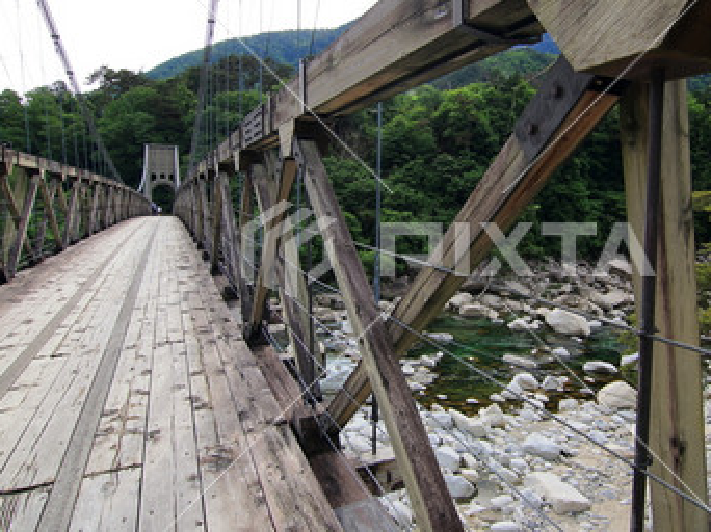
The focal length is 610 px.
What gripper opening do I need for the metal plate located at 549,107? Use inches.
Approximately 3.8 inches

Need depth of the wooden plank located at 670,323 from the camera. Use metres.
Approximately 1.573 metres

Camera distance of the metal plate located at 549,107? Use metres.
Approximately 1.615 metres

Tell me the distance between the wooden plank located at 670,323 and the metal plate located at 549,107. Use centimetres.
Approximately 65.1 centimetres

